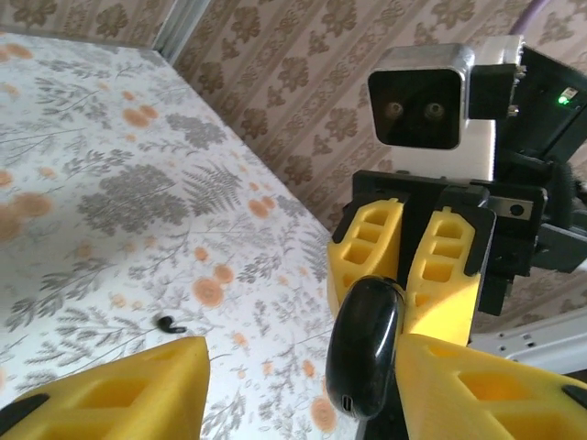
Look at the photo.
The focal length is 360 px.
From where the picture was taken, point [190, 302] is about 40.5 centimetres away.
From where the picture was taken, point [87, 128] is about 46.8 centimetres away.
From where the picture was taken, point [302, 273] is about 58.3 centimetres away.
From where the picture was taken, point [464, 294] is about 13.2 centimetres away.
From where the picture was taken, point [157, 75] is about 67.6 centimetres away.
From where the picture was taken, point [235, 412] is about 35.7 centimetres away.
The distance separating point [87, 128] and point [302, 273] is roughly 37.1 centimetres.
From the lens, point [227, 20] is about 73.4 centimetres away.
